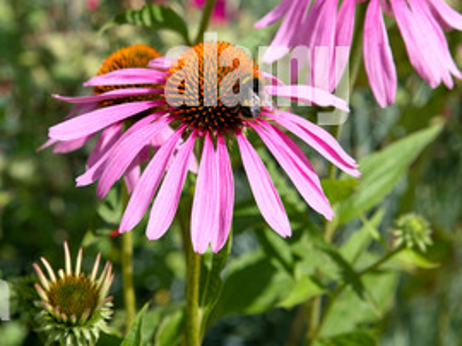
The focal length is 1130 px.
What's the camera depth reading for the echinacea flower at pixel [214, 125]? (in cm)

38.5cm

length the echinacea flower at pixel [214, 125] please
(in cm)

10.2cm

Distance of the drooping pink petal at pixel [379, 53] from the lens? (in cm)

42.0cm

